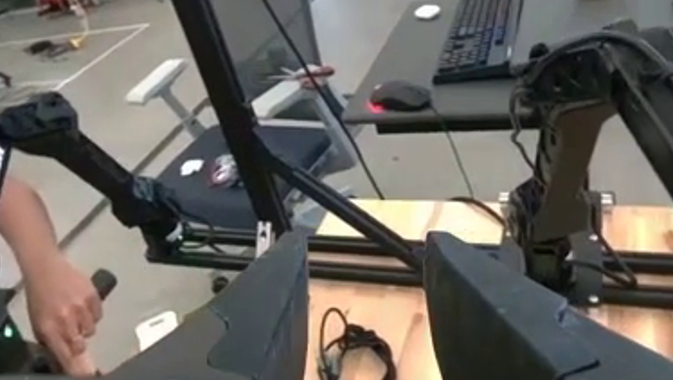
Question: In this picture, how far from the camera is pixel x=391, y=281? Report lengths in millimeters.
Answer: Its depth is about 828 mm.

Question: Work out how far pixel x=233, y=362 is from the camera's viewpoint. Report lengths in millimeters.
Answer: That's 60 mm.

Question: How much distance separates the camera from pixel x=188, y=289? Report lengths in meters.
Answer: Roughly 2.192 m.

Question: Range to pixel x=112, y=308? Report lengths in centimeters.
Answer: Maybe 220.8 cm.

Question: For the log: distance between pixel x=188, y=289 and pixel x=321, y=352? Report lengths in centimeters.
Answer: About 155.0 cm apart.

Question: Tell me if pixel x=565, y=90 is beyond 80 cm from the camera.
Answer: no

